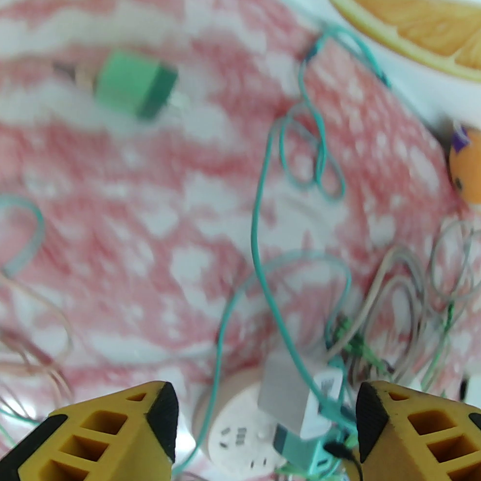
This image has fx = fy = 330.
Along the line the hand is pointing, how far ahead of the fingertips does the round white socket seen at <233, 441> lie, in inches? Roughly 2.2 in.
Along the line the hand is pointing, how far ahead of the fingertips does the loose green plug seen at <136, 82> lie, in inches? Roughly 4.8 in.
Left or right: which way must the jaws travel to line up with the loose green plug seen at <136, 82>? Left, judging by the image.
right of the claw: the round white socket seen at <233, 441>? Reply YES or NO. NO
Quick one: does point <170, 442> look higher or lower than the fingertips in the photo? In the photo, point <170, 442> appears lower than the fingertips.
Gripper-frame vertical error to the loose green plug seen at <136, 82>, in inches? Move 3.4 in up.
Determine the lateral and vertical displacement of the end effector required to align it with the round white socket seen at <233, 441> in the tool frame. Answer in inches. Go 0.6 in left and 5.9 in down.
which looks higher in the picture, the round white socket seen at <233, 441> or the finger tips The finger tips are higher in the picture.
